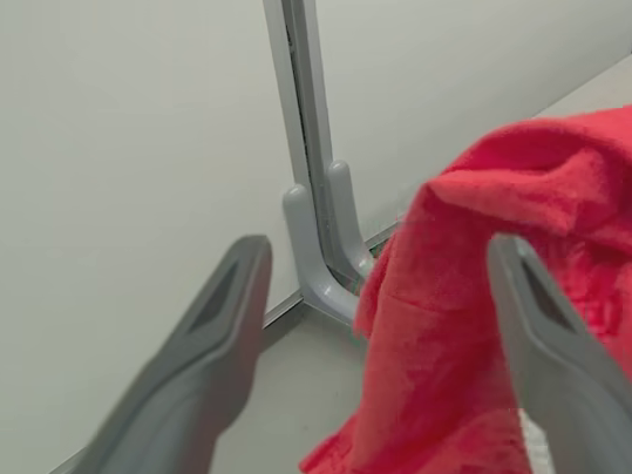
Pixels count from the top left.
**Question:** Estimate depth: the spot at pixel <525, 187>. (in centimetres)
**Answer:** It's 11 cm away.

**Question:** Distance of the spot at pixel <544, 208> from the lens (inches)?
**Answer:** Approximately 4 in.

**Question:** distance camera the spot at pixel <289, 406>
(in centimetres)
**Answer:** Close to 77 cm.

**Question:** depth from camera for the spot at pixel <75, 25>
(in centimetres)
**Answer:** Around 52 cm.

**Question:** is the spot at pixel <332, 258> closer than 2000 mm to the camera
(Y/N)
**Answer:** Y

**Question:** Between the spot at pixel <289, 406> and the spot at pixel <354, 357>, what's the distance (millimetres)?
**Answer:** Looks like 113 mm.

